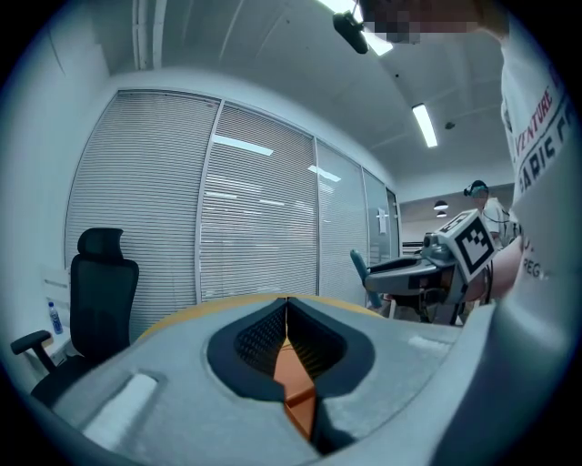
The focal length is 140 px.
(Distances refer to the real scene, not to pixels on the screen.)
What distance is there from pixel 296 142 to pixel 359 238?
4.896 feet

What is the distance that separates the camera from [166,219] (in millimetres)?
715

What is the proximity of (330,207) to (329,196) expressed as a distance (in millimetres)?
131

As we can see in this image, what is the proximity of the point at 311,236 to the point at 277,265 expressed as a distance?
1.476 ft

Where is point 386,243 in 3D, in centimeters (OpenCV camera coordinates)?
(189.6, 23.5, 237.7)

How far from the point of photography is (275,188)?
116.6cm

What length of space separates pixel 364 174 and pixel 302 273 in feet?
6.509

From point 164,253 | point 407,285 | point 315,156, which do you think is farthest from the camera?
point 315,156

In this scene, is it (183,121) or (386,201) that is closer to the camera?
(183,121)

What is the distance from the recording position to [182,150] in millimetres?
764

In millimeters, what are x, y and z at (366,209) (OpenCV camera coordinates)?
(1227, -346, 2002)

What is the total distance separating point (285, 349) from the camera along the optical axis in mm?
291

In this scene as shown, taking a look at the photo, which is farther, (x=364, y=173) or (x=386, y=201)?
(x=386, y=201)

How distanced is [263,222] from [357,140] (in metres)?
2.440

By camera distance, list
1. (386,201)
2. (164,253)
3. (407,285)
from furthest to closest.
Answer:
(386,201) > (164,253) > (407,285)

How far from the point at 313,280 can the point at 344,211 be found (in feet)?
3.074

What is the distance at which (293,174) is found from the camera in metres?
1.279

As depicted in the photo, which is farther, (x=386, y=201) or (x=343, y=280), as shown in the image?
(x=386, y=201)

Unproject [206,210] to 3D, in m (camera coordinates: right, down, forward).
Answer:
(-0.572, -0.144, 0.861)

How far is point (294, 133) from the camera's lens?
133.2 cm

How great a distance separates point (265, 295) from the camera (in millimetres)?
892

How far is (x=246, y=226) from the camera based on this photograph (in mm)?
1011

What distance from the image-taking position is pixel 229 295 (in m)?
0.896
